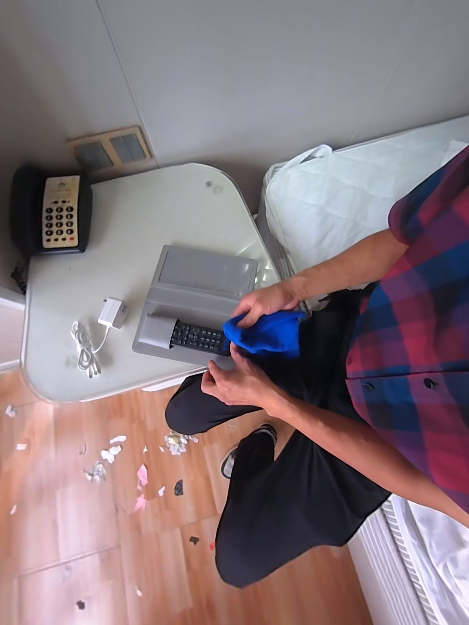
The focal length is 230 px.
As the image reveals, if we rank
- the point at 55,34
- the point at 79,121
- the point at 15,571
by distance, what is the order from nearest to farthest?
the point at 55,34 < the point at 79,121 < the point at 15,571

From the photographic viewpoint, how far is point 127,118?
512mm

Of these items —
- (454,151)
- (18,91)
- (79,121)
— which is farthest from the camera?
(454,151)

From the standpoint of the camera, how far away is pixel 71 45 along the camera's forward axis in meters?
0.398

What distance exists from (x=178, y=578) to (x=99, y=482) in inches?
17.89

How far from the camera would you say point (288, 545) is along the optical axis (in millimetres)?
416

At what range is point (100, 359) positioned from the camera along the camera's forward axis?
0.476 meters

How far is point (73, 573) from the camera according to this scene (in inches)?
33.19

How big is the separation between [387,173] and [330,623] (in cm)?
154.4

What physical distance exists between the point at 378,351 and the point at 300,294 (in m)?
0.151

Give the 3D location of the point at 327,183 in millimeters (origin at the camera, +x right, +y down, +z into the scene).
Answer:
(264, -367, 645)

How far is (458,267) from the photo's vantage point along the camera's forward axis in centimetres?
23.3

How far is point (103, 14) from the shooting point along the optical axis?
1.238ft

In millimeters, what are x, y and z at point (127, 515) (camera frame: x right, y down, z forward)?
(-419, 797, 888)

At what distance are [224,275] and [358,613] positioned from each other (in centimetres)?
135.2

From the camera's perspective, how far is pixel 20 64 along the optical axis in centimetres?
40.0

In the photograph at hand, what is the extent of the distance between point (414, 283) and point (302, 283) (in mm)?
158

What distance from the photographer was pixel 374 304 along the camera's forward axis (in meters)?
0.327

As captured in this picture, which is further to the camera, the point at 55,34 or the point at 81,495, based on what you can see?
the point at 81,495

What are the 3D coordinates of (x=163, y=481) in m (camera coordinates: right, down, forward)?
(-0.285, 0.679, 0.911)

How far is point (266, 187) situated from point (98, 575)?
4.901 ft

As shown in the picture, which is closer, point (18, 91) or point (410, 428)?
point (410, 428)

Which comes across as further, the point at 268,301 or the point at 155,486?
the point at 155,486
